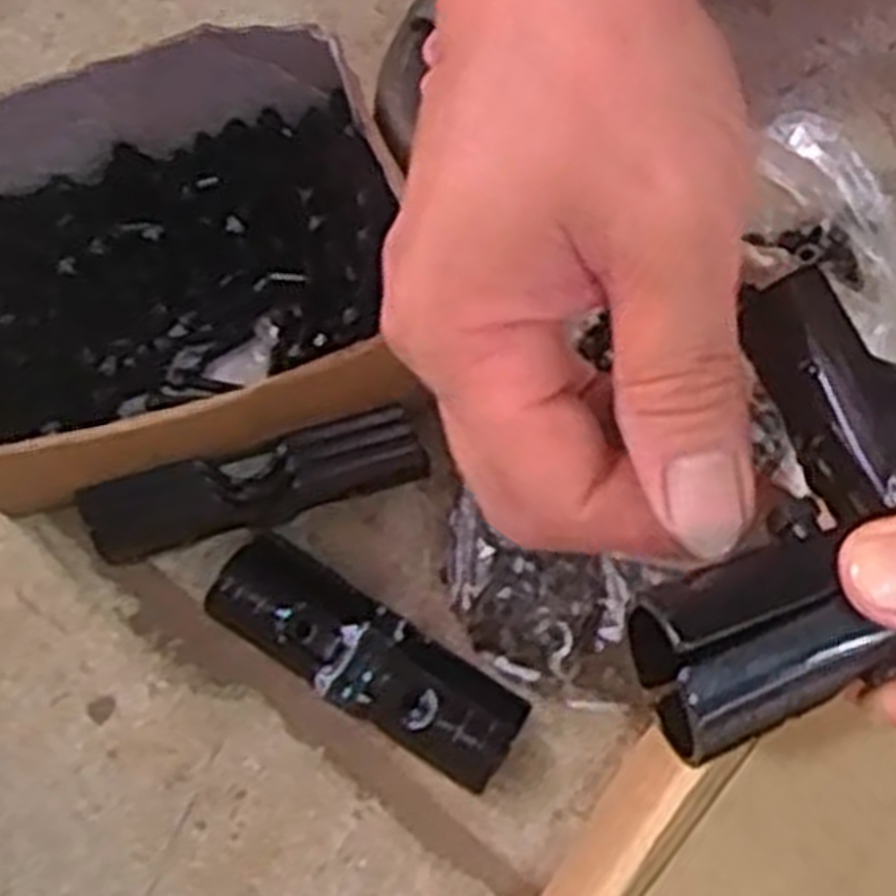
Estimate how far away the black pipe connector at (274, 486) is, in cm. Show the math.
Edges: (86, 530), (423, 439)
Physical size ≈ 14.0 cm
Apparent size = √((423 − 86)² + (530 − 439)²) = 349 px
Focal length ≈ 1250 px
Distance = focal length × physical size / apparent size = 1250 × 14.0 / 349 = 50.1 cm
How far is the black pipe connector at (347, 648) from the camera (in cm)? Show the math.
Edges: (224, 564), (508, 755)
Physical size ≈ 13.2 cm
Apparent size = √((508 − 224)² + (755 − 564)²) = 342 px
Distance = focal length × physical size / apparent size = 1250 × 13.2 / 342 = 48.2 cm
